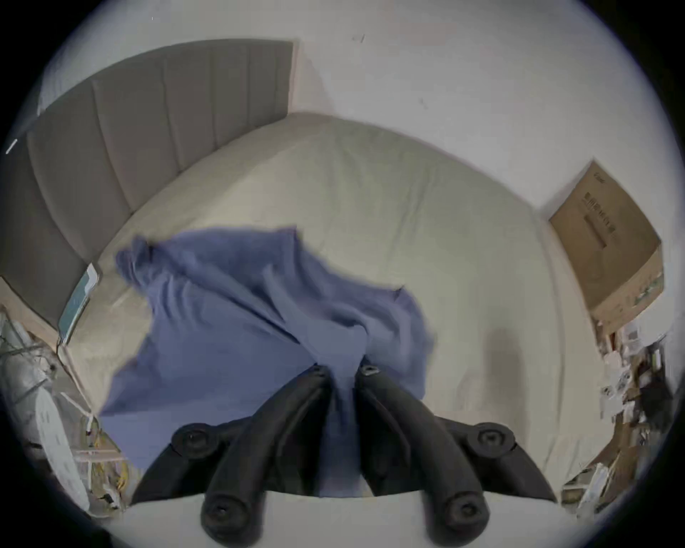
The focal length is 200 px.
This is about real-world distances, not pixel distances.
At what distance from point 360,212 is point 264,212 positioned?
0.167 meters

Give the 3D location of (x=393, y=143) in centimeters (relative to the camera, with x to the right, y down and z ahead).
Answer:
(17.9, -46.3, 60.7)

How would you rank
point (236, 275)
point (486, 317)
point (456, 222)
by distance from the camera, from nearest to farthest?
point (236, 275) < point (486, 317) < point (456, 222)

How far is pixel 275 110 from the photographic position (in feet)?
2.008

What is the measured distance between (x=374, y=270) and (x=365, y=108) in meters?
0.830

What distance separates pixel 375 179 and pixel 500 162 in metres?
0.759

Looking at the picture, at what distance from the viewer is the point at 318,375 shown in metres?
0.090

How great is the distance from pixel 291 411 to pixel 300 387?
16 mm

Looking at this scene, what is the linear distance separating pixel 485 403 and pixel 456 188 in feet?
1.788

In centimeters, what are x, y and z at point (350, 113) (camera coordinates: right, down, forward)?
(3.6, -72.6, 72.4)

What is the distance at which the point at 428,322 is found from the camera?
0.843 feet

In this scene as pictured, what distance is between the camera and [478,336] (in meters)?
0.256

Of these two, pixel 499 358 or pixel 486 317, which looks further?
pixel 486 317

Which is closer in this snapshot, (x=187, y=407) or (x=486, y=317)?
(x=187, y=407)

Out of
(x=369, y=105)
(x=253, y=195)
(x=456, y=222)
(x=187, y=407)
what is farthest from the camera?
(x=369, y=105)

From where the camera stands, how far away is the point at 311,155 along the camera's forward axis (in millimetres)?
451

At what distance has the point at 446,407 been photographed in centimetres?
19.5

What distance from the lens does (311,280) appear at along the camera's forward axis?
0.248 m

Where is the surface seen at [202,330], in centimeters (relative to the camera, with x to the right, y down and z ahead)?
(-15.4, 6.1, 18.5)

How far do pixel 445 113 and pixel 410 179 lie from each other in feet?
1.714

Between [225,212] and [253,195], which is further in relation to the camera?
[253,195]

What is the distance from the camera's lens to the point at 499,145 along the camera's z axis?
600mm

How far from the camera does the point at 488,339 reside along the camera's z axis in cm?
25.6
